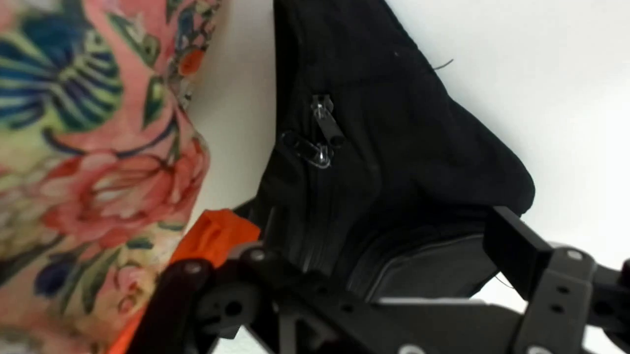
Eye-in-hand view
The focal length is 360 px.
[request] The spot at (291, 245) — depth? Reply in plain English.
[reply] 23.8 cm.
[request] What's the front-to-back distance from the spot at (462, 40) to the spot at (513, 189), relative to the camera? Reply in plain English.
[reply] Close to 4.9 cm.
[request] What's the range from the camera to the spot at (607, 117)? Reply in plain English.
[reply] Depth: 18.2 cm.
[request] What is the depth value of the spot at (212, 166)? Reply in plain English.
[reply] That's 27.5 cm.
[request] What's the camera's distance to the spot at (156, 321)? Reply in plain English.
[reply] Estimated at 8.6 cm.
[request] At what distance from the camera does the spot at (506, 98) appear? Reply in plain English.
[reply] Close to 18.5 cm.
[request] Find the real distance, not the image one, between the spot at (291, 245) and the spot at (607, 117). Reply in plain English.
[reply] Approximately 18.8 cm.
